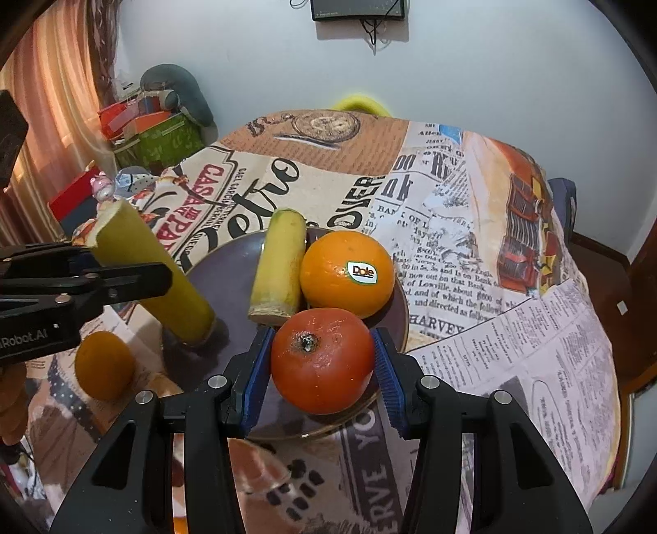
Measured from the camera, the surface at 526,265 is 208 millimeters away.
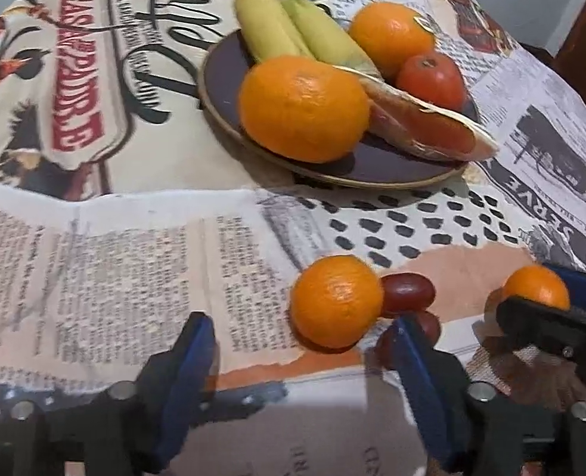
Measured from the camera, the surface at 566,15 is 1376 millimeters away.
